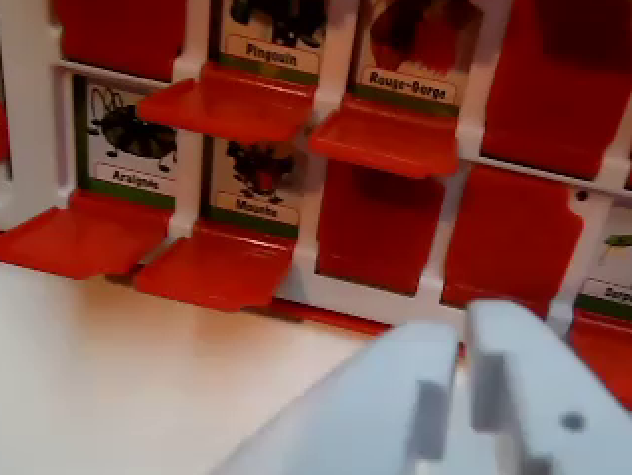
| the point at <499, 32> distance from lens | 13.6 cm |
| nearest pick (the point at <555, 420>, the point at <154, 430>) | The point at <555, 420> |
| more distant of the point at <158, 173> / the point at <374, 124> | The point at <158, 173> |
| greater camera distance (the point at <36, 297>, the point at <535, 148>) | The point at <36, 297> |
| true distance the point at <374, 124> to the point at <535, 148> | 3.4 cm |
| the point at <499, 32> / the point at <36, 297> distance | 13.7 cm |
